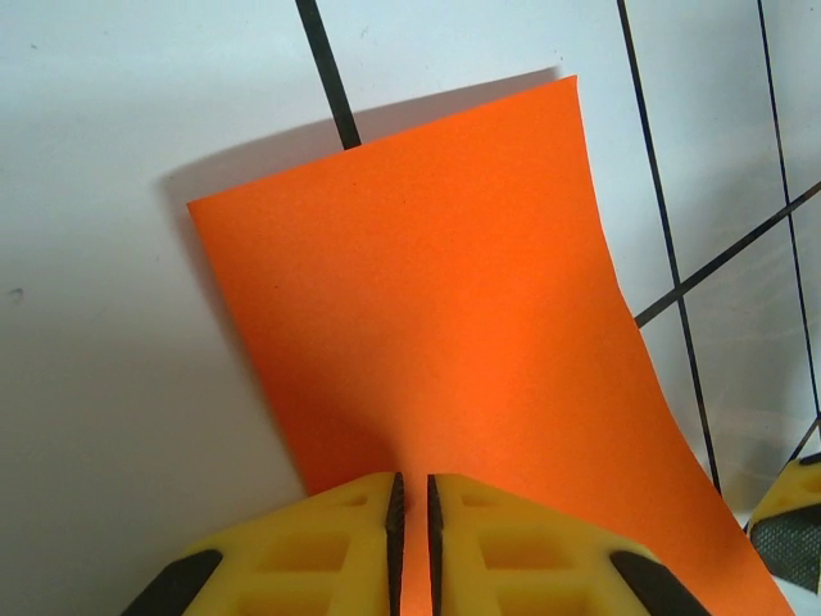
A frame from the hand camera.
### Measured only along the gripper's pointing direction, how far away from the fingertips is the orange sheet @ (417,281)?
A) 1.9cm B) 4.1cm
A

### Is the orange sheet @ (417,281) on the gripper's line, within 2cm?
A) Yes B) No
B

